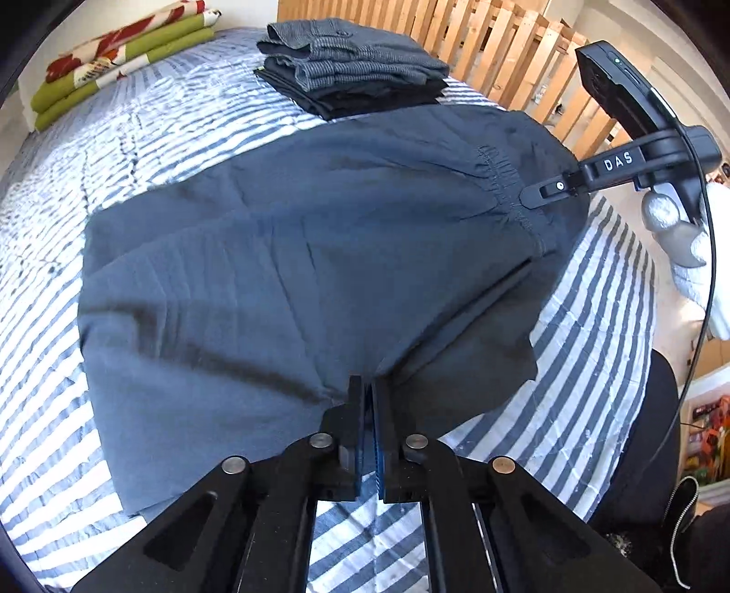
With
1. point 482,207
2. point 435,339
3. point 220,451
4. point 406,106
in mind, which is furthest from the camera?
point 406,106

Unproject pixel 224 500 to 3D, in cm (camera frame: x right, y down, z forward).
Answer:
(-2.8, 3.7, 4.0)

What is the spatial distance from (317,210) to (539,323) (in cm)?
16.5

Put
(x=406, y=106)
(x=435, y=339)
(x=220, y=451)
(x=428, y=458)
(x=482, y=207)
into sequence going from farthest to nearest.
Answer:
1. (x=406, y=106)
2. (x=482, y=207)
3. (x=435, y=339)
4. (x=220, y=451)
5. (x=428, y=458)

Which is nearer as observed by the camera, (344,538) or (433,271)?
(344,538)

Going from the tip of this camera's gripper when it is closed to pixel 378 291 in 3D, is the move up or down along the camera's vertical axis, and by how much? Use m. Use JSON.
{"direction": "up", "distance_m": 0.044}

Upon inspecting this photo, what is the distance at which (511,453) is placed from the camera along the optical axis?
0.131 m

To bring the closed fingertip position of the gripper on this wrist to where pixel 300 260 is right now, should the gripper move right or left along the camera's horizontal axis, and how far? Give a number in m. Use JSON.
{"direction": "left", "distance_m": 0.034}

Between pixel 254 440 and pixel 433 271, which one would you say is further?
pixel 433 271

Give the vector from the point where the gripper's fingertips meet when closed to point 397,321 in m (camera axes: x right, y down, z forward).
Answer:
(0.014, -0.030, 0.000)

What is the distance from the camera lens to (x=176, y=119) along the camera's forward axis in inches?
8.58

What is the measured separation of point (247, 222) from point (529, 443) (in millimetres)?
211

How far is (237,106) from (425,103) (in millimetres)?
229

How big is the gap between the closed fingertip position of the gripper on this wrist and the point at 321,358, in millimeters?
26

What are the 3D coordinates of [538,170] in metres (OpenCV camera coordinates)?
(0.186, -0.152, 0.236)

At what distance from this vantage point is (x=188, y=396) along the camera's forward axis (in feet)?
0.347

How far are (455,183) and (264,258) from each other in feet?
0.453

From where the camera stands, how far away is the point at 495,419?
0.454 feet

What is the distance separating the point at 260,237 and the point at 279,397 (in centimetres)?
8.7

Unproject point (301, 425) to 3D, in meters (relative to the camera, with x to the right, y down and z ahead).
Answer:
(-0.027, 0.047, 0.107)

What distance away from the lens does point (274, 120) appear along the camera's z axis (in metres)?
0.224

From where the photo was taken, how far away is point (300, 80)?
8.52 inches

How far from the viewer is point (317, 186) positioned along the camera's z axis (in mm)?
161

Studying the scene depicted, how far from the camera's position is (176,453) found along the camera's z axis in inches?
3.80

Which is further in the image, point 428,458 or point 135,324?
point 135,324

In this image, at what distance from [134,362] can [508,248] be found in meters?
0.232

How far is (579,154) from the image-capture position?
1.098 ft
